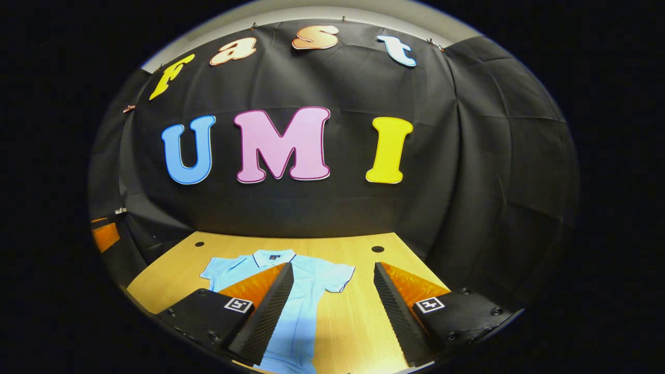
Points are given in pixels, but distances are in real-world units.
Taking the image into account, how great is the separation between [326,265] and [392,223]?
1.290 ft

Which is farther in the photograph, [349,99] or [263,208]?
[263,208]

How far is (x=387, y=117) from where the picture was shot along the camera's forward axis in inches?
22.29

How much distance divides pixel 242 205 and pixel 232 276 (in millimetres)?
336

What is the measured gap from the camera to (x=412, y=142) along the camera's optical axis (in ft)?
1.997

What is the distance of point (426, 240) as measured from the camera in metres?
0.710

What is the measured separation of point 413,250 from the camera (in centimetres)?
75.3

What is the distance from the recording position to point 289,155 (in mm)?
573

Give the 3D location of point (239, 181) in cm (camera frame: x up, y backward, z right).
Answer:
(4.3, -57.8, -36.9)

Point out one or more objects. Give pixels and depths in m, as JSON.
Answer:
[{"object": "table", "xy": [364, 259], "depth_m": 0.568}]

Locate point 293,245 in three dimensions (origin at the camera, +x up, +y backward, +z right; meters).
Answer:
(-0.267, -0.674, -0.175)

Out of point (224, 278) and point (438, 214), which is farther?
point (438, 214)

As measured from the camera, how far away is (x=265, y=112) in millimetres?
504

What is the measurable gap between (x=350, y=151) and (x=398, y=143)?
0.656 ft

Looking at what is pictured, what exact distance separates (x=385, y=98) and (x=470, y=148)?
17.39 inches

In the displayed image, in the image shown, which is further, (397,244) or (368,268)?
(397,244)

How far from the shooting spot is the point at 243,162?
1.808ft

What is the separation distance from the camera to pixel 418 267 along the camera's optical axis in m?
0.484
